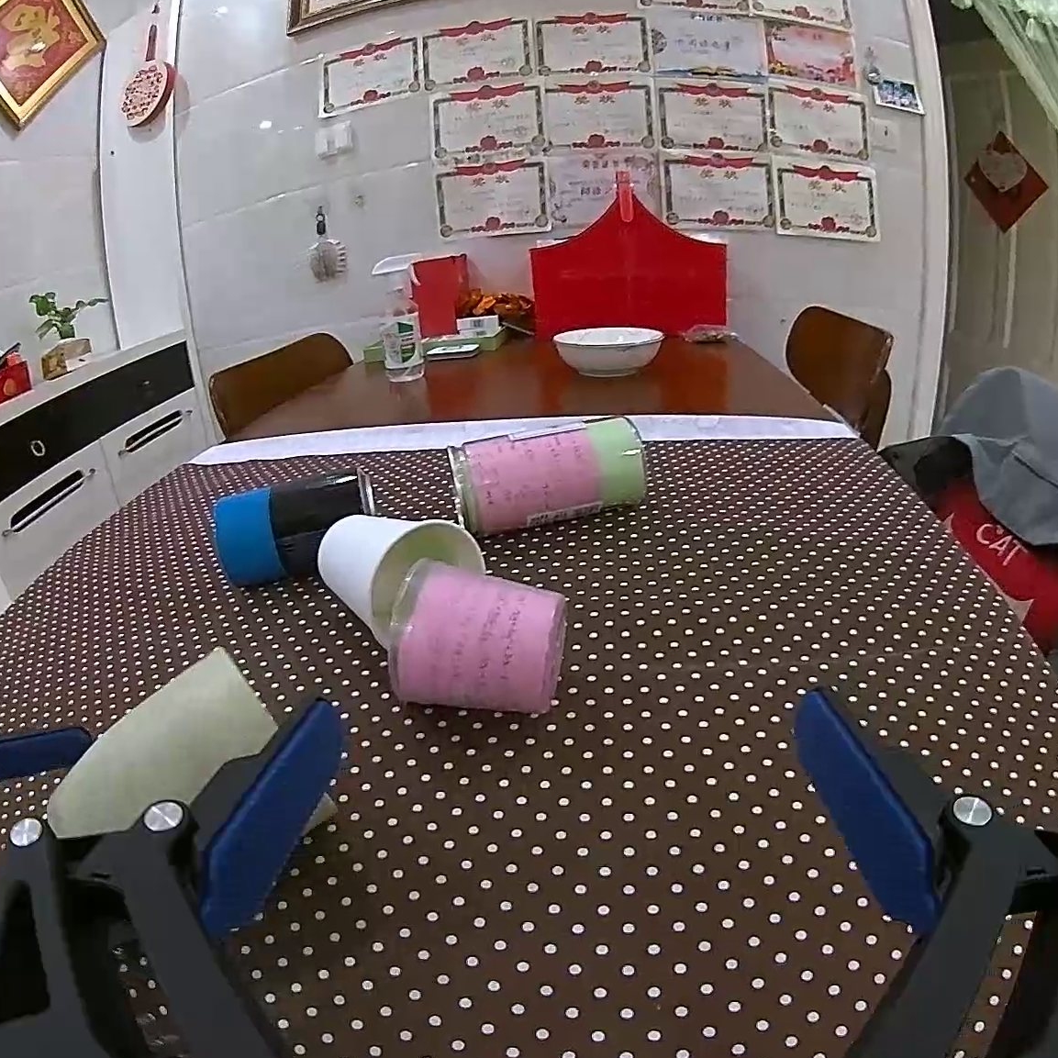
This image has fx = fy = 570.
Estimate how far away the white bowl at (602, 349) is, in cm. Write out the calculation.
Physical size: about 14.7 cm
Opposite edges: (558, 351), (657, 351)
Apparent size = 657 - 558 = 99 px
Depth = focal length * physical size / apparent size = 570 * 14.7 / 99 = 84.6 cm
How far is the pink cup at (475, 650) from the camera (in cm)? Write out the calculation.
Physical size: about 5.9 cm
Opposite edges: (469, 707), (484, 575)
Apparent size = sqrt((484 - 469)^2 + (707 - 575)^2) = 133 px
Depth = focal length * physical size / apparent size = 570 * 5.9 / 133 = 25.3 cm
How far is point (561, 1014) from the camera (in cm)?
13.1
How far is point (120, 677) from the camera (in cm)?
27.2
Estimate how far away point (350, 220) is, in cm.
122.0
